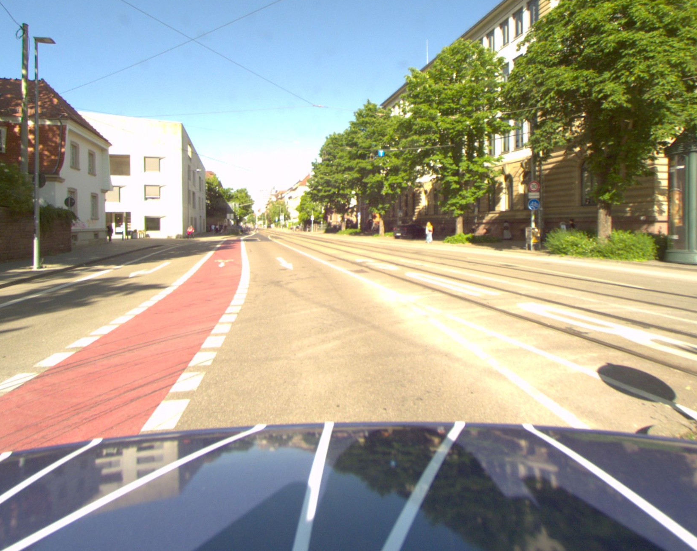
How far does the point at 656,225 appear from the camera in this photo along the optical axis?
67.8 ft

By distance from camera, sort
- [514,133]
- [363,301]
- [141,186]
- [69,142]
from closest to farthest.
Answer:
1. [363,301]
2. [69,142]
3. [514,133]
4. [141,186]

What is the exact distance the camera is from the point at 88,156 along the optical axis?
84.2 feet

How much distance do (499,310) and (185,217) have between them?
44.9 m

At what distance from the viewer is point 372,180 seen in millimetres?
39261

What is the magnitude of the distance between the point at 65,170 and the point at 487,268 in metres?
23.7

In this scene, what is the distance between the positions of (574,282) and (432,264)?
548 cm

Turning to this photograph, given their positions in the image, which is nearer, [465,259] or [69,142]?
[465,259]

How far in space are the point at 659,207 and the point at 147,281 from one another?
2440 cm

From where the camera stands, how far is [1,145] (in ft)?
66.7

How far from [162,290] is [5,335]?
13.7ft

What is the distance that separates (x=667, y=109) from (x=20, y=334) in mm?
19496

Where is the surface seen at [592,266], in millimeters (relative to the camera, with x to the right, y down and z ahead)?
(9313, -426, 15416)

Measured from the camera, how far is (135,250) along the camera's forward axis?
2440 centimetres

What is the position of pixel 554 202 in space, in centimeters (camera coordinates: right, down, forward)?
(1411, -513, 2699)

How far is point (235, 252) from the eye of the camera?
891 inches

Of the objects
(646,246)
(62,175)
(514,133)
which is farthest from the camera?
(514,133)

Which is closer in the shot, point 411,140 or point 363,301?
point 363,301

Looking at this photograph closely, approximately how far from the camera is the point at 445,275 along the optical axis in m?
12.3

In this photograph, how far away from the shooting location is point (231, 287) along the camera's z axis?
35.3ft

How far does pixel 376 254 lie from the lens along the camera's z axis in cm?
2048

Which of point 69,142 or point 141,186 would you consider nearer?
point 69,142

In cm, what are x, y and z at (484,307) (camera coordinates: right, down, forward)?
(261, 59, 778)
